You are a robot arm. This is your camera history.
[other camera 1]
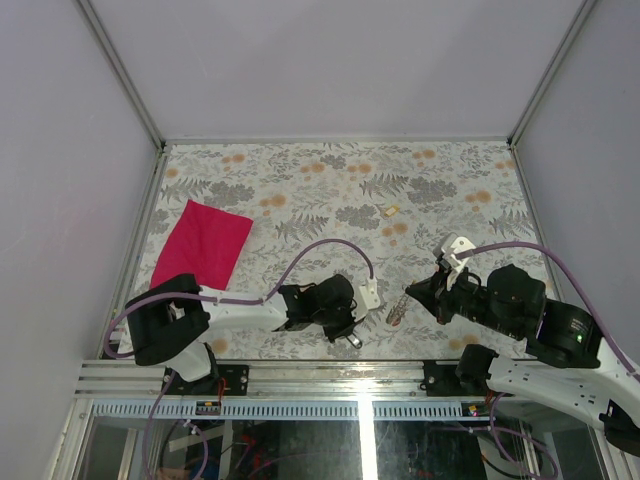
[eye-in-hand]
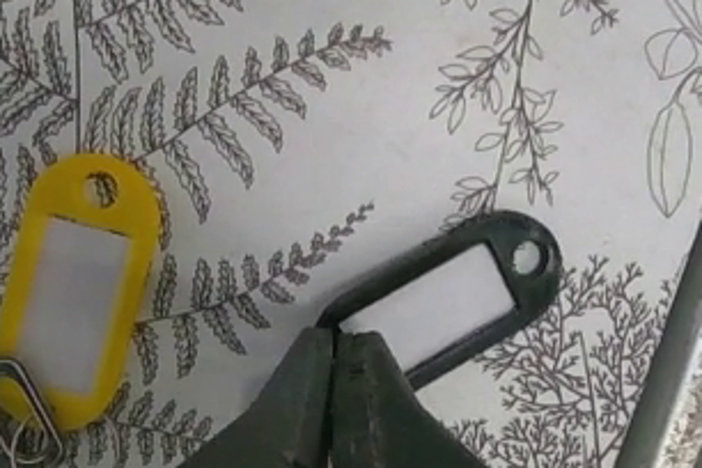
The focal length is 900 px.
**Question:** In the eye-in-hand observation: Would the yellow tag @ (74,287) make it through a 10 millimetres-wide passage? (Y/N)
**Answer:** N.

